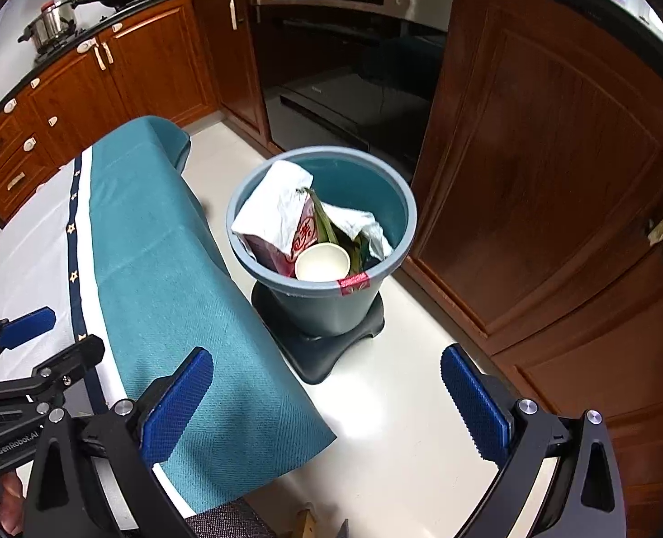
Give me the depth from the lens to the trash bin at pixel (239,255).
290 millimetres.
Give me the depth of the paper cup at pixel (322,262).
356 millimetres.
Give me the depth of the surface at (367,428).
573 millimetres.
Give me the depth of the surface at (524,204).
318 millimetres.
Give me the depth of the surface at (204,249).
243 millimetres.
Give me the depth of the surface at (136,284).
213 millimetres.
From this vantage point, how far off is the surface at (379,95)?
I'd say 414 millimetres.
